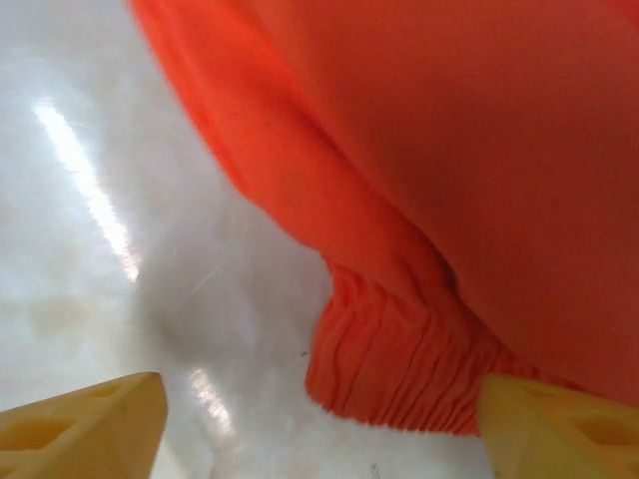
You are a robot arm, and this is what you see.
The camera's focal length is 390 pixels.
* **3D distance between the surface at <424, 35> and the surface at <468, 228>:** 0.053 m
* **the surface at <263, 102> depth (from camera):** 0.100 m
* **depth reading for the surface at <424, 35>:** 0.103 m
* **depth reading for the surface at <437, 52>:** 0.104 m
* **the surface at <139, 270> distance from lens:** 0.107 m
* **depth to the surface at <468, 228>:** 0.108 m
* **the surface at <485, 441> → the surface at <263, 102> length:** 0.099 m
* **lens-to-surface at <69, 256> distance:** 0.105 m
